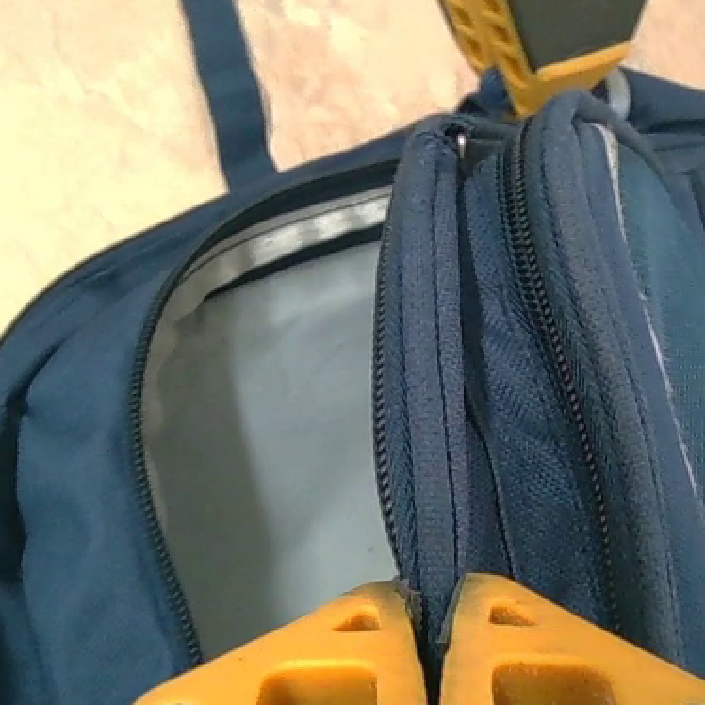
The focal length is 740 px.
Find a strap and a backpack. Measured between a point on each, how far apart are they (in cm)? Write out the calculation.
Strap: pixel (208, 8), depth ≈ 34.9 cm
Backpack: pixel (623, 355), depth ≈ 10.5 cm
Gap in the image plane ≈ 21.4 cm
Depth gap = 34.9 - 10.5 = 24.4 cm
Straight-line distance = √(gap in the image plane² + depth gap²) = √(21.4² + 24.4²) = 32.5 cm
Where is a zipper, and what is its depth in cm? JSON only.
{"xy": [519, 229], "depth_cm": 11.5}
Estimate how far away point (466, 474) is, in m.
0.094
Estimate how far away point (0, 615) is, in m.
0.150
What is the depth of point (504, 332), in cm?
11.3
